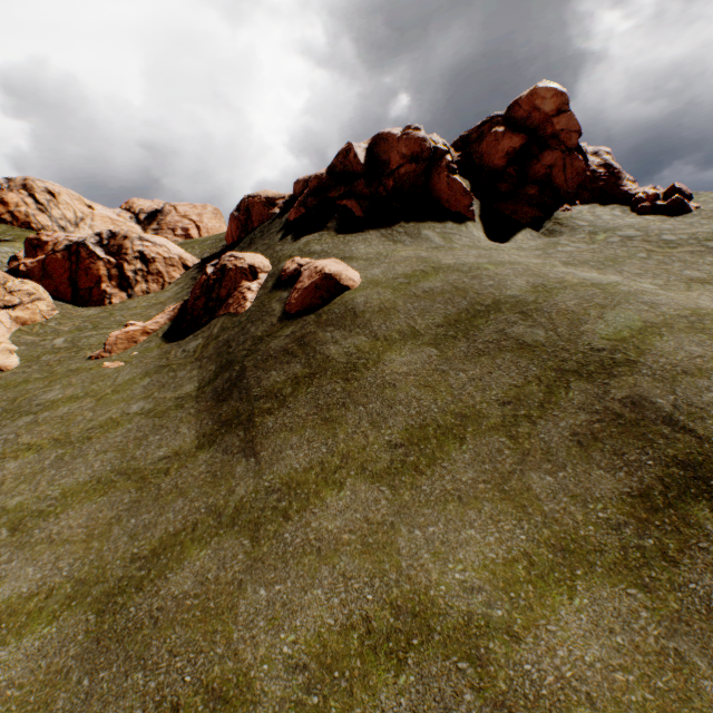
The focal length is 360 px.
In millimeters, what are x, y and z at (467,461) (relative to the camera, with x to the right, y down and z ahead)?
(2490, 2365, 8008)

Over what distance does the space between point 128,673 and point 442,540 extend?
5625 millimetres

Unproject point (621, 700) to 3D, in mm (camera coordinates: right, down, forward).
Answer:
(3482, 4523, 4691)

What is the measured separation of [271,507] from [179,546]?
2.02 meters

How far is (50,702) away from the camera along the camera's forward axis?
5734mm

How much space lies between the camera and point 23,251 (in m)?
30.9

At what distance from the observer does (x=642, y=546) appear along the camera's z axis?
242 inches

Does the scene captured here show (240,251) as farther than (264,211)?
No

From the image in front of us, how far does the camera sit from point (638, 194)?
73.9 ft

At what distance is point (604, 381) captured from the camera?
8750 mm

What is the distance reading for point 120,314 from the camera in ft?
79.9

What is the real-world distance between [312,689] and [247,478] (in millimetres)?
4316

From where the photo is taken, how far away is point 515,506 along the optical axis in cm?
709

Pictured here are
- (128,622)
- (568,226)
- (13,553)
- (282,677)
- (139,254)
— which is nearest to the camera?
(282,677)

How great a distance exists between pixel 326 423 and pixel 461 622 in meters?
5.03

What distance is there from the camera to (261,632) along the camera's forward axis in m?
5.81

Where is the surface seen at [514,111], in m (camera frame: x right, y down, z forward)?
(11.01, -17.07, 24.89)

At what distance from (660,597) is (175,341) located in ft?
61.7

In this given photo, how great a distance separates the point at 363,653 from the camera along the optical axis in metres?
5.42

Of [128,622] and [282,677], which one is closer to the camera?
[282,677]

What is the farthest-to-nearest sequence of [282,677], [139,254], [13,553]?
1. [139,254]
2. [13,553]
3. [282,677]

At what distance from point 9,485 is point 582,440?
50.6 ft
